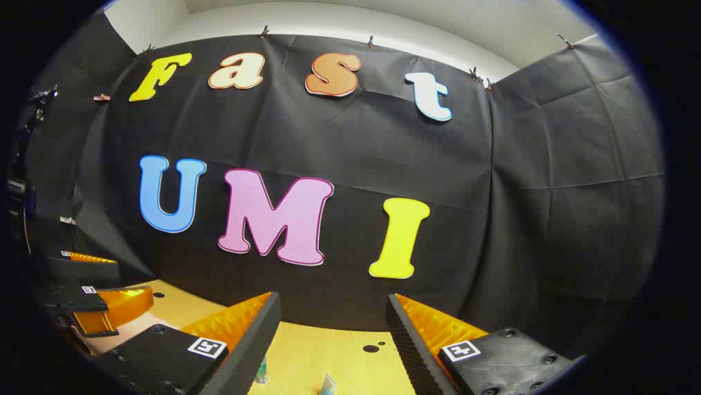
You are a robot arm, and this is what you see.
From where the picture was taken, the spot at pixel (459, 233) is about 73.0 centimetres away.
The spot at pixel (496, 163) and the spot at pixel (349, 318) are 88.6 centimetres apart.
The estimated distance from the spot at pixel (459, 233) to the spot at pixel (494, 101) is 74.1 centimetres.
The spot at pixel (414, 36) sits 86.7 centimetres from the camera.
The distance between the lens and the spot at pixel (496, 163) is 75.8 centimetres.
